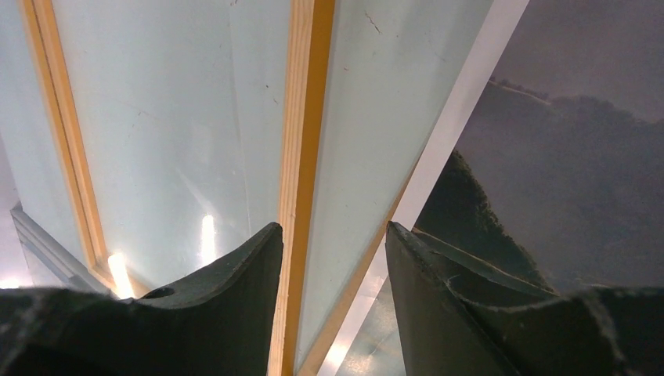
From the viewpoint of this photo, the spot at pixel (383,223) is 20 centimeters away.
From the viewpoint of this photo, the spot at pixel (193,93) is 26 centimeters away.
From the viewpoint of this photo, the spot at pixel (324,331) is 26 centimeters away.
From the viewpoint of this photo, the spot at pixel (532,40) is 14 centimeters away.
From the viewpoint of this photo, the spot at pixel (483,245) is 17 centimeters away.
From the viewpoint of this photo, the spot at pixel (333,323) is 25 centimeters away.
